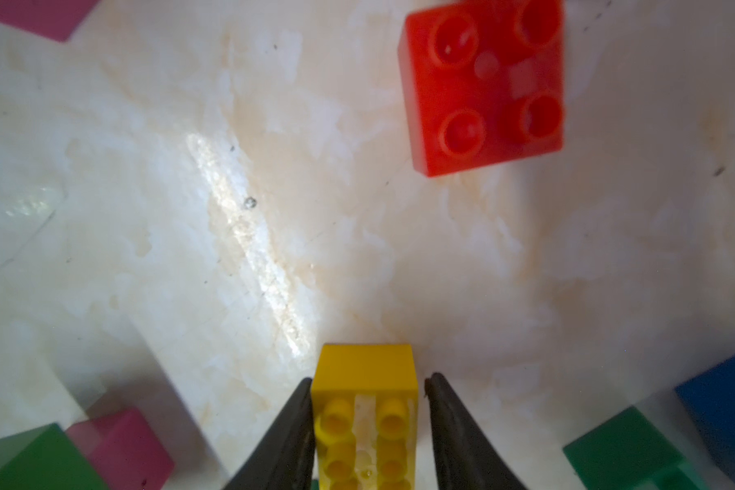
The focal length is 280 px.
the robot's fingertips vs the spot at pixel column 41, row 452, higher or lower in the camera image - Higher.
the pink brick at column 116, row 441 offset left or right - Left by 9.3cm.
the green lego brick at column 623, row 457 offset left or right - Right by 8.7cm.
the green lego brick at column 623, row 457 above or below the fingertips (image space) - Below.
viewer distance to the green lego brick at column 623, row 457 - 9.7cm.
